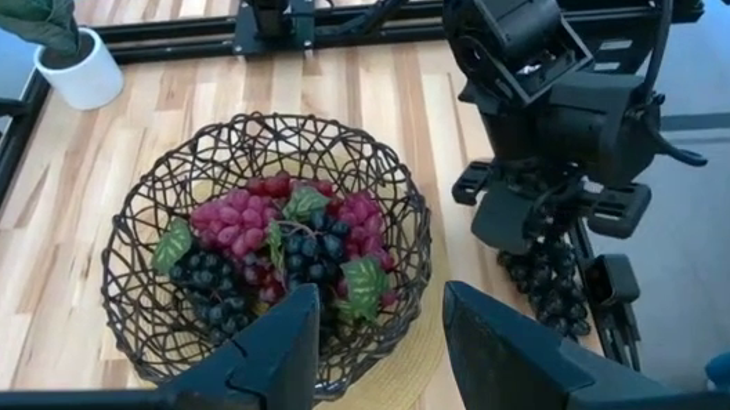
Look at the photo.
depth of the point at (x=206, y=262): 44.1 cm
the point at (x=35, y=276) depth value: 51.5 cm
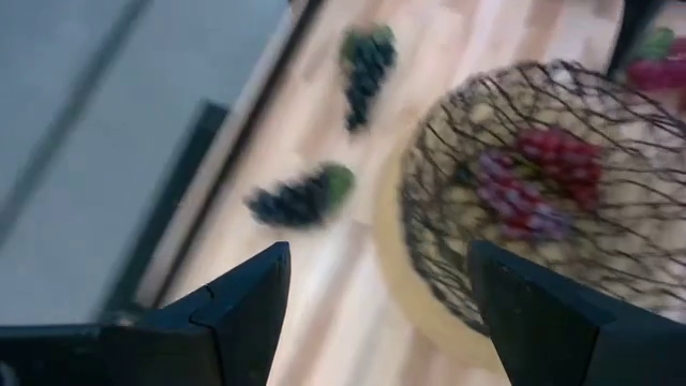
depth of the point at (x=117, y=292): 79.2 cm
the point at (x=261, y=23) depth value: 163.5 cm
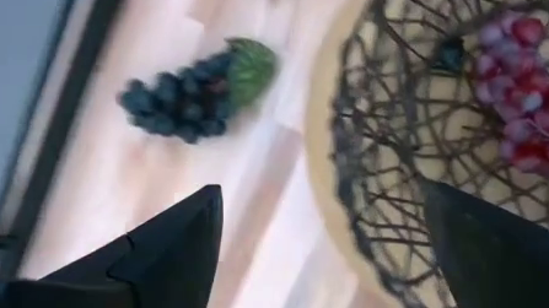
depth of the point at (x=15, y=112): 146.0 cm
the point at (x=216, y=101) depth value: 33.7 cm
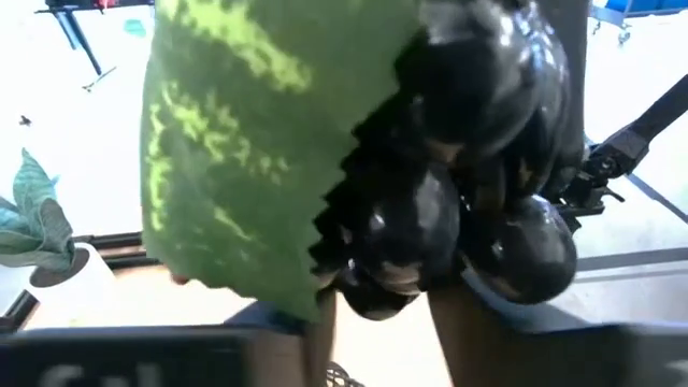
depth of the point at (x=610, y=228): 172.3 cm
the point at (x=92, y=119) depth value: 317.8 cm
